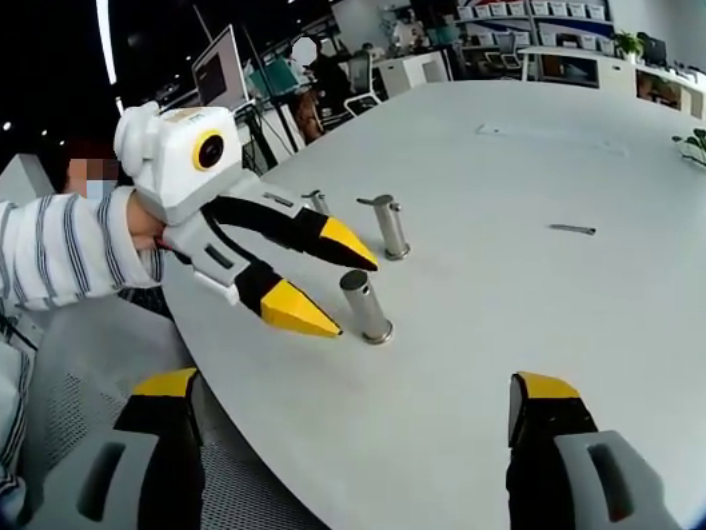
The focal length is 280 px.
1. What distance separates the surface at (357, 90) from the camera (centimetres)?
The surface at (357, 90) sits about 220.8 cm away.
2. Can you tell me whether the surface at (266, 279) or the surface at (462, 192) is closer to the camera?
The surface at (266, 279).
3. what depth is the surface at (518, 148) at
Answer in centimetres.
It's about 37.4 cm away.
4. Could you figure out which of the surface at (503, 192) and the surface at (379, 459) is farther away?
The surface at (503, 192) is farther.
